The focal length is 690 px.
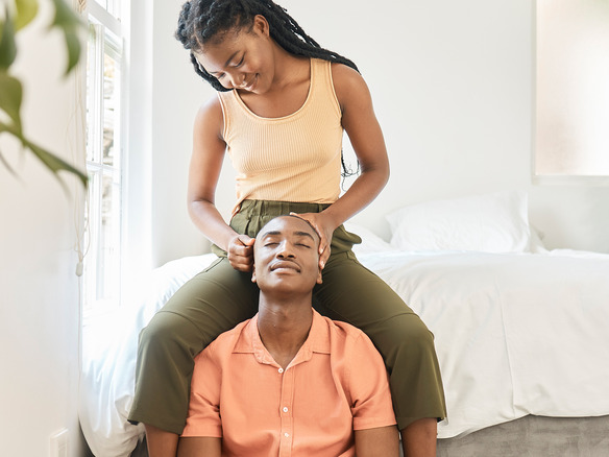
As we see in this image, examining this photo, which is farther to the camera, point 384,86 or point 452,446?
point 384,86

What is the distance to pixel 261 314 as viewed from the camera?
1517 mm

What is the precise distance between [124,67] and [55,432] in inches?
60.4

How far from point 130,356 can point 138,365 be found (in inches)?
8.6

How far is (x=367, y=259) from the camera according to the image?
2.14m

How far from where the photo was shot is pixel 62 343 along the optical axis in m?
1.51

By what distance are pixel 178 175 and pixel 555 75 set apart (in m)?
2.16

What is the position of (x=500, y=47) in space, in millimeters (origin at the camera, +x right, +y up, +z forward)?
(1071, 991, 3728)

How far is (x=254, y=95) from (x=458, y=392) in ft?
3.04

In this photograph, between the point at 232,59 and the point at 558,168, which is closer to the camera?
the point at 232,59

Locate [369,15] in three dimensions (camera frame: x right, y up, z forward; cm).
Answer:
(35, 114, 368)

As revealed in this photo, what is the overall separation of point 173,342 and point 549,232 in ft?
9.31

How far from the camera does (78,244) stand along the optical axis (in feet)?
5.12

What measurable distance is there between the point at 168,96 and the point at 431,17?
1.49m

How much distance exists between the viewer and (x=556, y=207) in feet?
12.3

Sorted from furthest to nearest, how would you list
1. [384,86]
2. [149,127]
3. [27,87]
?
[384,86] → [149,127] → [27,87]

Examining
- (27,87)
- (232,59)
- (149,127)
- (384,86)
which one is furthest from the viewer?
(384,86)

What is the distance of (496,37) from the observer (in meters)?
3.73

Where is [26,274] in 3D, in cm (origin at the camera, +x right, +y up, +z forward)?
(-53, -9, 133)

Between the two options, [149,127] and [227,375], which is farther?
[149,127]

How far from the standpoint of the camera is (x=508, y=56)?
3.74 meters

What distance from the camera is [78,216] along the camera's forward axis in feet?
5.12

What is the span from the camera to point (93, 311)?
2321mm
